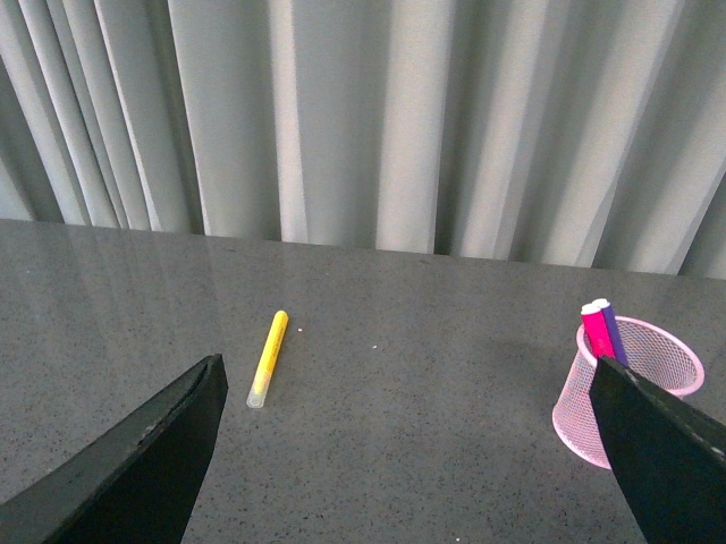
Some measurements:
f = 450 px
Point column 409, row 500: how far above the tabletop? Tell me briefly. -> Its height is 0 mm.
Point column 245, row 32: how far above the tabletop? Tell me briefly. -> It's 284 mm up.
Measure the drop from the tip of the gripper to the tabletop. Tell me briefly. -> The drop is 249 mm.
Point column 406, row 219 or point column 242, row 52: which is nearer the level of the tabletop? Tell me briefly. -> Point column 406, row 219 is lower.
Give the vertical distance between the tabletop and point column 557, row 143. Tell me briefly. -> Its height is 168 mm.
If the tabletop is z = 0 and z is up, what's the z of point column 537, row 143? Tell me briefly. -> It's 170 mm up.
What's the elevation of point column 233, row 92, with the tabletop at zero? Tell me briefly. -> It's 214 mm up.
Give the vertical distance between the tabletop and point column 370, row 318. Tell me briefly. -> It's 0 mm up.
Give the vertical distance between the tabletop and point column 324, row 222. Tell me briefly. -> Its height is 41 mm.
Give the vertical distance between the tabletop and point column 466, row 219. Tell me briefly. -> Its height is 58 mm.
